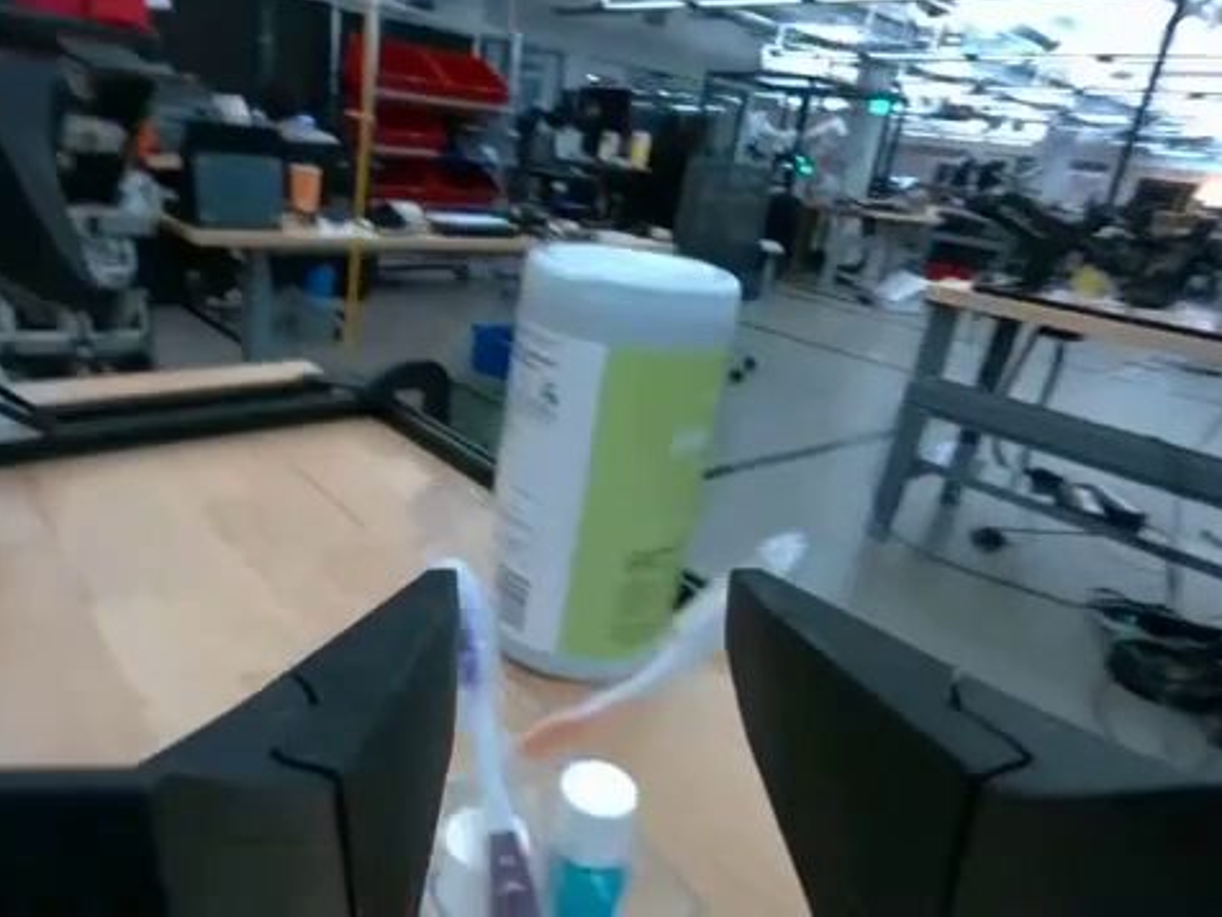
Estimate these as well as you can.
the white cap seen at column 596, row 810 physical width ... 22 millimeters
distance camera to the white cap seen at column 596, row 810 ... 232 millimeters
